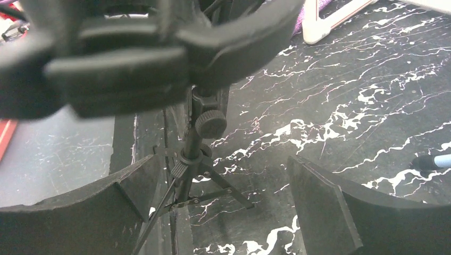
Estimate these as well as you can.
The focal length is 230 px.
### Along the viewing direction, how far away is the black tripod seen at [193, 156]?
That's 21.0 centimeters.

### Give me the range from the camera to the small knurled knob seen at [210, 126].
Roughly 16.1 centimeters from the viewpoint.

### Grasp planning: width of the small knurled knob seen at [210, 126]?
Close to 2.2 centimeters.

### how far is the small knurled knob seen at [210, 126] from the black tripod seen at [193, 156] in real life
Estimated: 5.9 centimeters.

